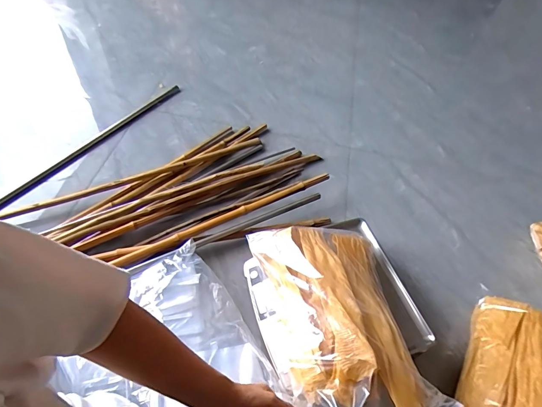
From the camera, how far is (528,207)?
108.8 cm

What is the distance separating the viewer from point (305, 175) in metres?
1.089

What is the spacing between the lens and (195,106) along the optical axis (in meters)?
1.222

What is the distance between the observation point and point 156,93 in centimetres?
124.0

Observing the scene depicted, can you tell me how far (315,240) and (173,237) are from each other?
0.365m

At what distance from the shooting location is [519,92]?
4.744ft

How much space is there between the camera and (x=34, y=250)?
25.8 cm

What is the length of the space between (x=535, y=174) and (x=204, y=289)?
1.142 m

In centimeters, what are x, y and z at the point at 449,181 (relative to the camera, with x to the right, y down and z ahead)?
(57.6, -7.1, 113.6)

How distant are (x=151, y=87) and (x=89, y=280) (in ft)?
3.711

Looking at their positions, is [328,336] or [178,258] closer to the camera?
[328,336]

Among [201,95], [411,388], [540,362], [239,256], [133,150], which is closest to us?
[411,388]

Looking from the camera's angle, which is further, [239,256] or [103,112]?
[103,112]

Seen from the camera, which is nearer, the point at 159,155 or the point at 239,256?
the point at 239,256

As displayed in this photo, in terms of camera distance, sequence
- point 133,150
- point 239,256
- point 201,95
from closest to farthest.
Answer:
point 239,256 < point 133,150 < point 201,95

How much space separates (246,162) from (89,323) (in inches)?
31.78

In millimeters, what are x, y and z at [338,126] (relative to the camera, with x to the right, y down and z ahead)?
(237, -276, 1232)

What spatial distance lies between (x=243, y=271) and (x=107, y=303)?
0.535m

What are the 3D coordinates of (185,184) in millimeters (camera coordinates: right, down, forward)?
(-257, -56, 994)

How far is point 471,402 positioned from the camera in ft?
2.155

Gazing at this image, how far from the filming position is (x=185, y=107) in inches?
47.74

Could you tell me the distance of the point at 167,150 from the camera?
112.2cm

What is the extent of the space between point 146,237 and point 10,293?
716 mm
